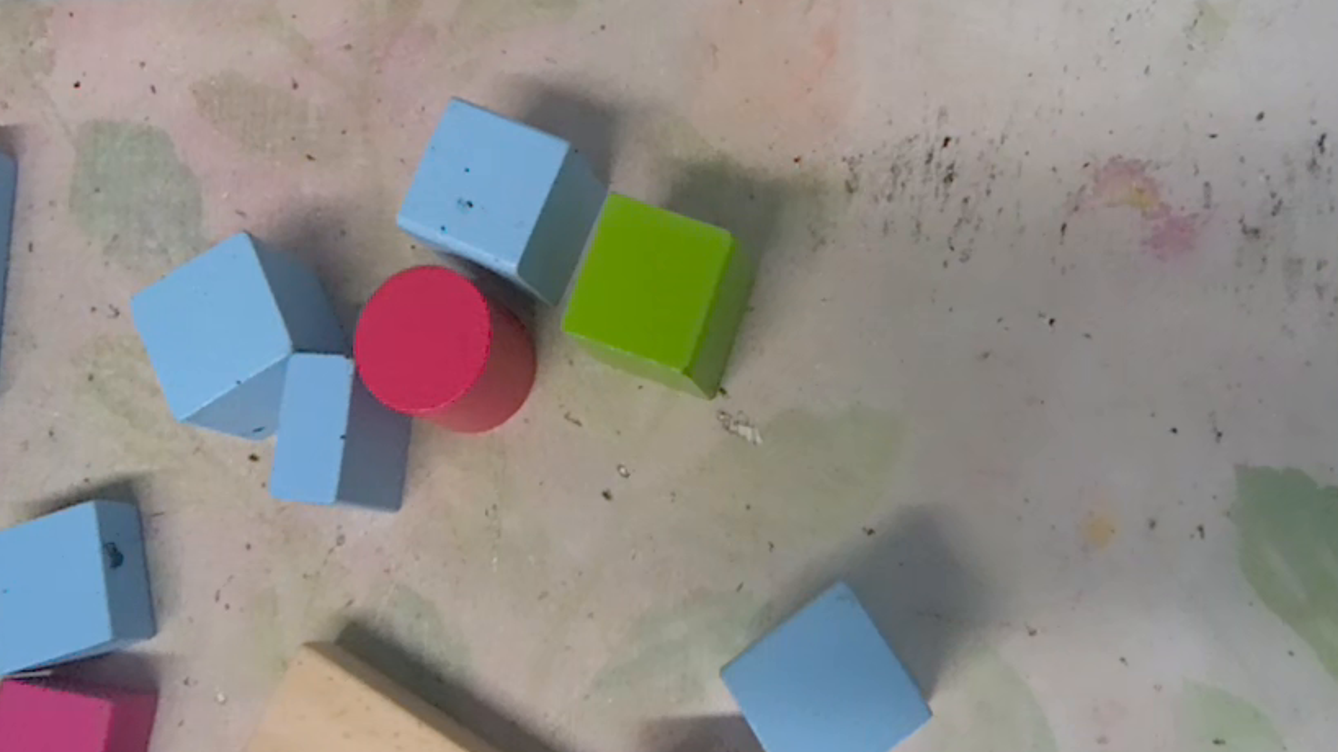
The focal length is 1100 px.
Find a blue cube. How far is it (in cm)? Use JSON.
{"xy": [832, 703], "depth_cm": 21.2}
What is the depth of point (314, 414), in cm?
23.3
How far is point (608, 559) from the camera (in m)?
0.25
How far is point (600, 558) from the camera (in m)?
0.25
